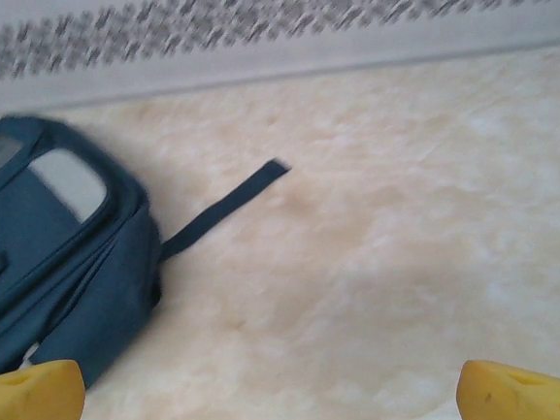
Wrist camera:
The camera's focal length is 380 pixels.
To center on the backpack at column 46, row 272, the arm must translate left.
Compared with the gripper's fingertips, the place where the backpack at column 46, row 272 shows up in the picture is higher.
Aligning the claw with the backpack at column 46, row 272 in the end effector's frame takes 162 millimetres left and 71 millimetres down.
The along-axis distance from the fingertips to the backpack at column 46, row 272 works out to 169 millimetres.
